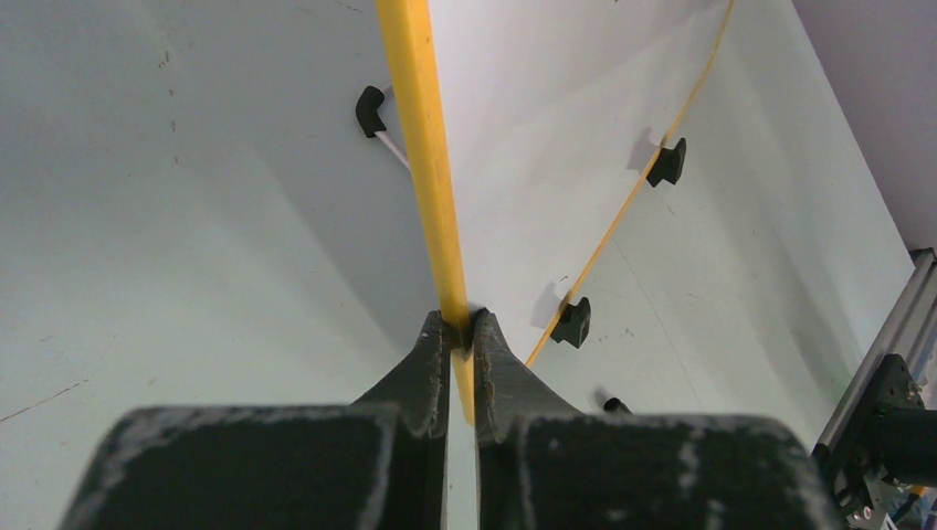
The whiteboard seen at 570,74: nearer than 0.04 m to the end effector's fingertips? no
